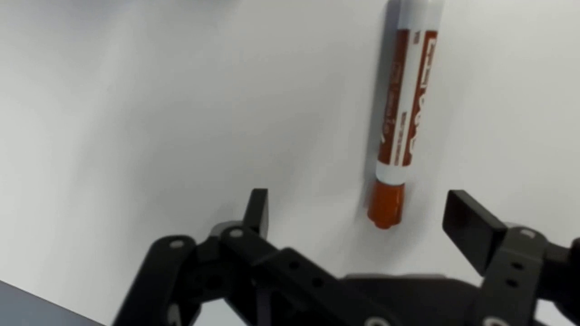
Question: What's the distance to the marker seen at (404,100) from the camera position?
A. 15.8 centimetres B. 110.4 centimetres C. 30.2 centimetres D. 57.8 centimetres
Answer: A

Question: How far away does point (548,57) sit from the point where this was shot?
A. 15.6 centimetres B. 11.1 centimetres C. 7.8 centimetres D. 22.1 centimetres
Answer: A

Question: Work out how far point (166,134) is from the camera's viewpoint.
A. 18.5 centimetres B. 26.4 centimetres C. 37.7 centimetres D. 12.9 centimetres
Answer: A

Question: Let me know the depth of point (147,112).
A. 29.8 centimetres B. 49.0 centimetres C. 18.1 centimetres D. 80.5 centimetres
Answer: C

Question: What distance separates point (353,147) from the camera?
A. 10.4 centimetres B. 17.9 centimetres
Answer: B

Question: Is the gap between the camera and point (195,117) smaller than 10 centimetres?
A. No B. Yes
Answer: A

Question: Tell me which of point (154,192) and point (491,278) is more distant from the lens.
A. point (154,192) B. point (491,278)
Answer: A

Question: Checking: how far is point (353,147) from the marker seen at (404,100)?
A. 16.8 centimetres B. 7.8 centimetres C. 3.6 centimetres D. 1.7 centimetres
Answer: C

